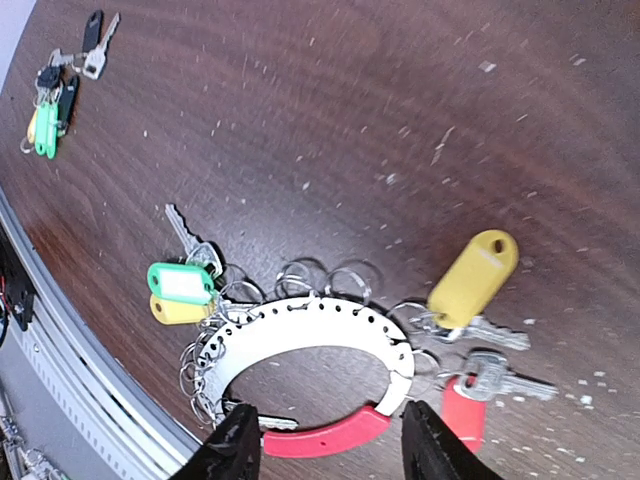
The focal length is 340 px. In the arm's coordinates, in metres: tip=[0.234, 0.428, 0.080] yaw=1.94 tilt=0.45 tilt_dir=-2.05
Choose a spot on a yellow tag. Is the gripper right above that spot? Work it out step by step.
Yellow tag: pixel (487, 260)
Where the gripper would land: (372, 341)
Error right in the picture ≈ 0.052 m
Error up in the picture ≈ 0.040 m
Picture right, in the arm's axes = (cos(yaw), sin(yaw)) = (cos(1.94), sin(1.94)) = (-0.361, 0.933)
Picture up, in the arm's axes = (-sin(yaw), cos(yaw)) = (-0.933, -0.361)
Move = error right × picture right + error up × picture up = 0.052 × (-0.361, 0.933) + 0.040 × (-0.933, -0.361) = (-0.056, 0.034) m
New position = tip + move = (0.234, 0.428) + (-0.056, 0.034) = (0.178, 0.462) m
Distance to move = √((-0.056)² + 0.034²) = 0.066 m
Lined up (within 0.02 m)? 0.066 ≥ 0.02, so no
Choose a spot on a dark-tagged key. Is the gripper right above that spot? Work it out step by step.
Dark-tagged key: pixel (94, 24)
Where the gripper would land: (372, 341)
Error right in the picture ≈ -0.215 m
Error up in the picture ≈ 0.228 m
Picture right, in the arm's axes = (cos(yaw), sin(yaw)) = (cos(1.94), sin(1.94)) = (-0.361, 0.933)
Picture up, in the arm's axes = (-sin(yaw), cos(yaw)) = (-0.933, -0.361)
Move = error right × picture right + error up × picture up = -0.215 × (-0.361, 0.933) + 0.228 × (-0.933, -0.361) = (-0.135, -0.283) m
New position = tip + move = (0.234, 0.428) + (-0.135, -0.283) = (0.099, 0.145) m
Distance to move = √((-0.135)² + (-0.283)²) = 0.314 m
Lined up (within 0.02 m)? 0.314 ≥ 0.02, so no
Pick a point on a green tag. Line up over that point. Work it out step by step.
Green tag: pixel (176, 282)
Where the gripper would land: (372, 341)
Error right in the picture ≈ -0.107 m
Error up in the picture ≈ 0.025 m
Picture right, in the arm's axes = (cos(yaw), sin(yaw)) = (cos(1.94), sin(1.94)) = (-0.361, 0.933)
Picture up, in the arm's axes = (-sin(yaw), cos(yaw)) = (-0.933, -0.361)
Move = error right × picture right + error up × picture up = -0.107 × (-0.361, 0.933) + 0.025 × (-0.933, -0.361) = (0.015, -0.109) m
New position = tip + move = (0.234, 0.428) + (0.015, -0.109) = (0.249, 0.319) m
Distance to move = √(0.015² + (-0.109)²) = 0.110 m
Lined up to begin with (within 0.02 m)? 0.110 ≥ 0.02, so no
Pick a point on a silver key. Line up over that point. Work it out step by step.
Silver key: pixel (96, 57)
Where the gripper would land: (372, 341)
Error right in the picture ≈ -0.201 m
Error up in the picture ≈ 0.190 m
Picture right, in the arm's axes = (cos(yaw), sin(yaw)) = (cos(1.94), sin(1.94)) = (-0.361, 0.933)
Picture up, in the arm's axes = (-sin(yaw), cos(yaw)) = (-0.933, -0.361)
Move = error right × picture right + error up × picture up = -0.201 × (-0.361, 0.933) + 0.190 × (-0.933, -0.361) = (-0.105, -0.256) m
New position = tip + move = (0.234, 0.428) + (-0.105, -0.256) = (0.129, 0.172) m
Distance to move = √((-0.105)² + (-0.256)²) = 0.277 m
Lined up to begin with (within 0.02 m)? 0.277 ≥ 0.02, so no
